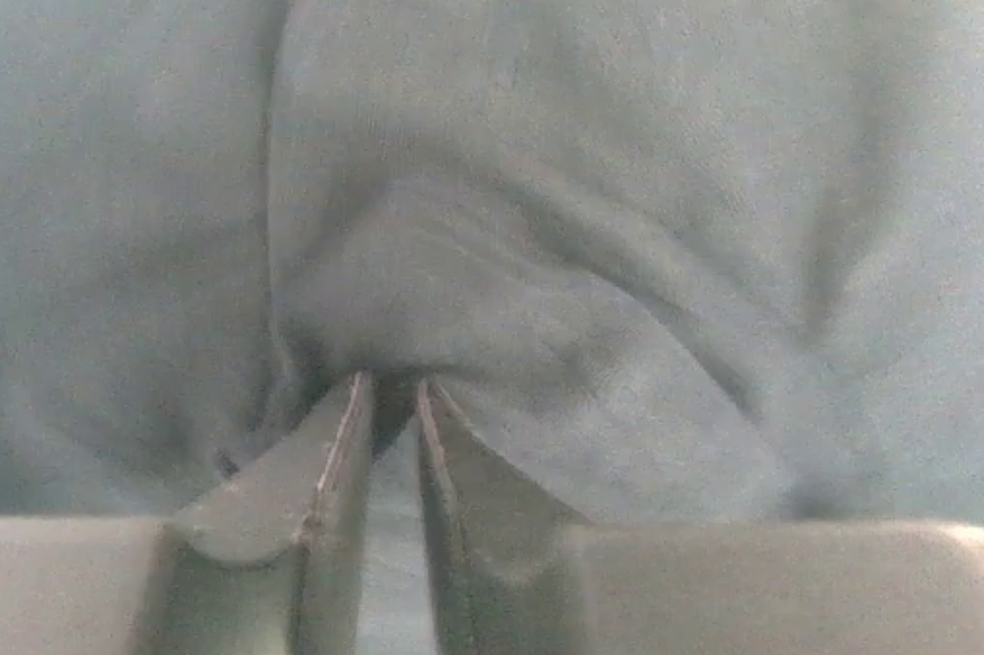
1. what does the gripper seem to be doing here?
it looks like it's grasping or about to grasp a fold of the fabric.
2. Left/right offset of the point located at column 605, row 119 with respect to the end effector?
Right 3.3cm
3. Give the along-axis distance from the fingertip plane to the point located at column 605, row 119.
1.2cm
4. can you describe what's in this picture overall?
a wrinkled, pale grey-blue piece of fabric fills most of the view, with soft folds running across it. two gripper fingers come up from the bottom edge, with their tips close together against the fabric. the picture is a bit grainy and soft.
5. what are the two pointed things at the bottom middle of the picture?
the gripper's fingers
